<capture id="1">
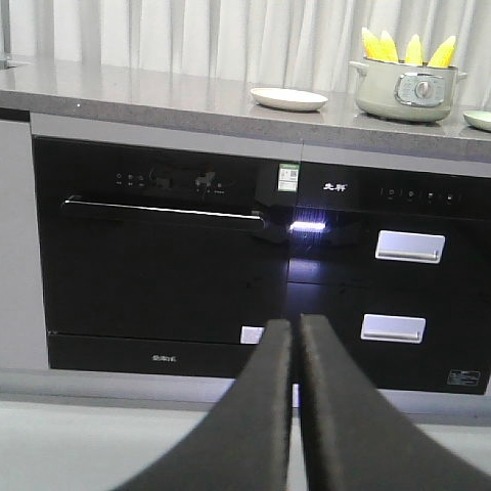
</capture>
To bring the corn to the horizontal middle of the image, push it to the left.
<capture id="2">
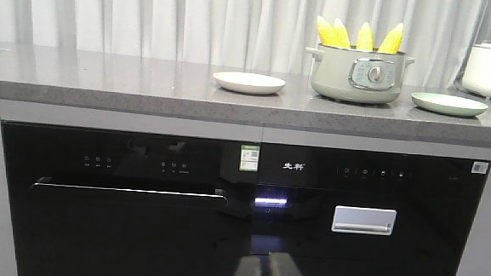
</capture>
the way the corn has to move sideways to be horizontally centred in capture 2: left.
